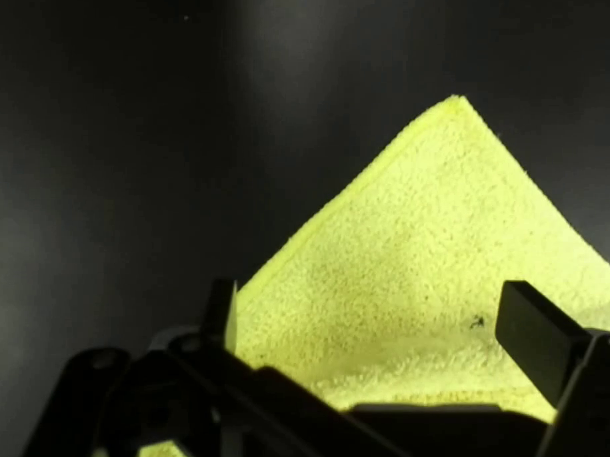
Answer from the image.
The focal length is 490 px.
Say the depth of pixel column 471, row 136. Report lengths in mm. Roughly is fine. About 205 mm
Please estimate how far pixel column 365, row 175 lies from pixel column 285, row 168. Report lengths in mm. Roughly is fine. About 33 mm
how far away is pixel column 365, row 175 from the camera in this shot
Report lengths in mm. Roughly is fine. About 205 mm
